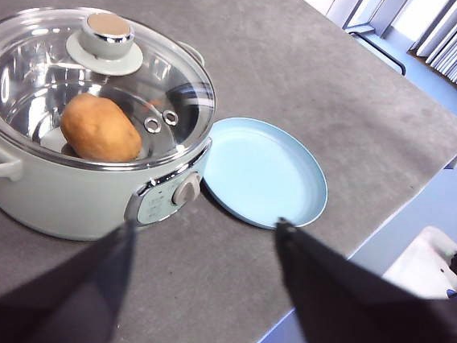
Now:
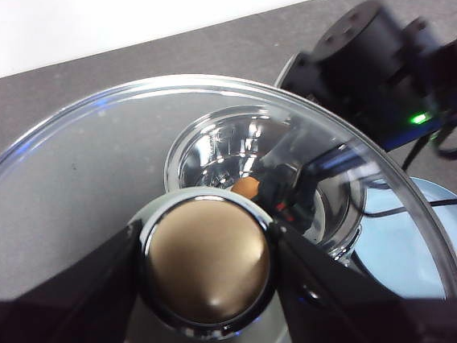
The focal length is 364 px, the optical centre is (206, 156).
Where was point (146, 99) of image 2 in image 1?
out of view
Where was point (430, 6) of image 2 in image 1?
out of view
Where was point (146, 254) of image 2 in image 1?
moved
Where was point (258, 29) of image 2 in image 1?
out of view
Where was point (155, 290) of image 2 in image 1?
moved
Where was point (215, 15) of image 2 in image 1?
out of view
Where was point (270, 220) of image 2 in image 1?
moved
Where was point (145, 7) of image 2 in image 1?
out of view
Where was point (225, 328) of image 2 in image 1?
moved
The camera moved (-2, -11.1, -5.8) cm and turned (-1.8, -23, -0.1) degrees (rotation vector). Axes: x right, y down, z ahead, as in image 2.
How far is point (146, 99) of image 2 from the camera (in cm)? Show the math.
Same point in image 1: out of view, so can't triangulate
Depth by eye ≈ 19.9 cm
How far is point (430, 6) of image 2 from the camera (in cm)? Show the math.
Same point in image 1: out of view, so can't triangulate
Depth by eye ≈ 94.7 cm
